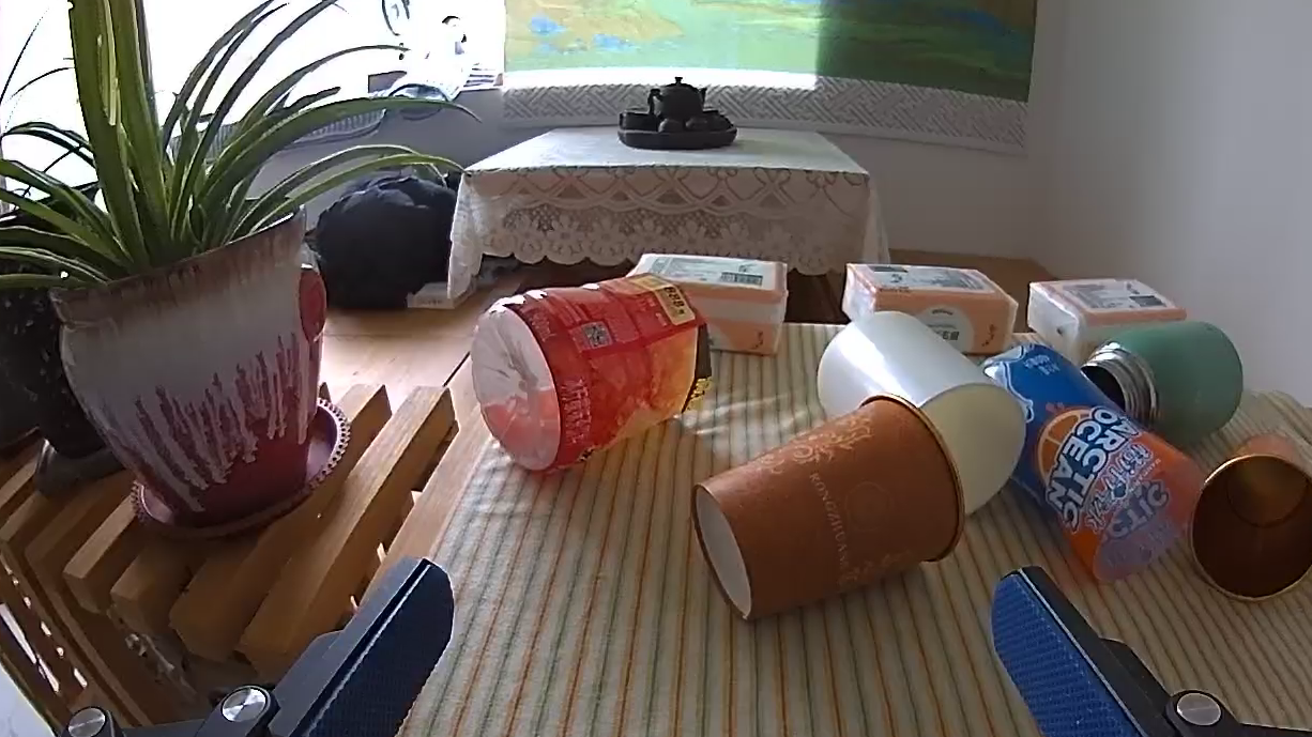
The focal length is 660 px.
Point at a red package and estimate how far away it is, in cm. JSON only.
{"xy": [593, 380], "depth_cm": 28.1}
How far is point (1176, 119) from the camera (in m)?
1.112
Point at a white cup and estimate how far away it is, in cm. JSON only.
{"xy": [919, 390], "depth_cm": 26.8}
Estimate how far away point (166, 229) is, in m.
0.234
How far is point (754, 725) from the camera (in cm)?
19.5
